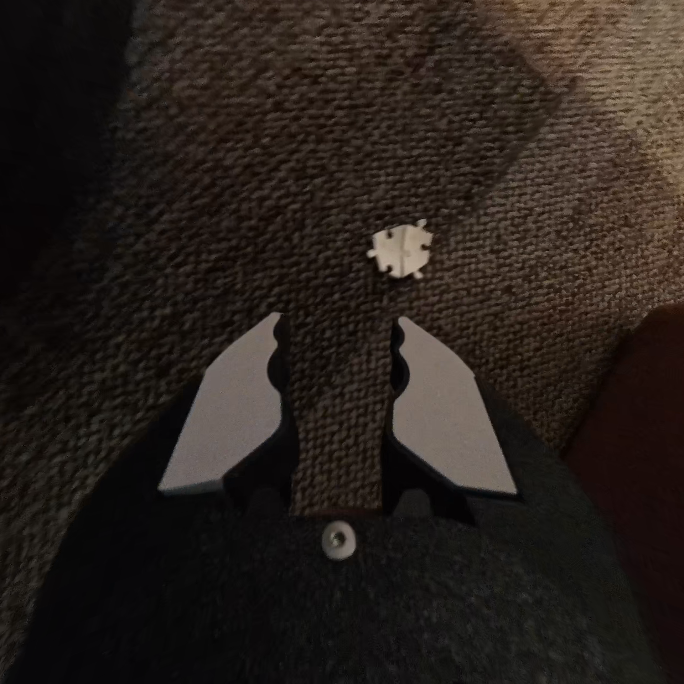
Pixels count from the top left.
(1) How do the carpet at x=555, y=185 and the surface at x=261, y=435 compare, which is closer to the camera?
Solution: The surface at x=261, y=435 is nearer.
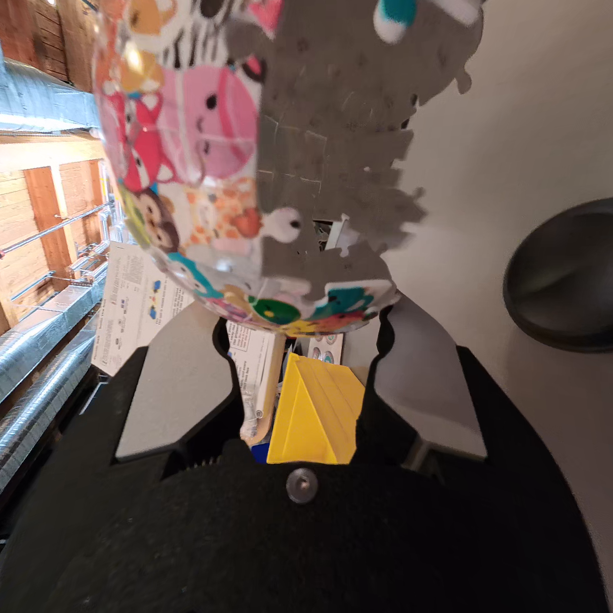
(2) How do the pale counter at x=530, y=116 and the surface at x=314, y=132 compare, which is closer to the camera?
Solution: The surface at x=314, y=132 is nearer.
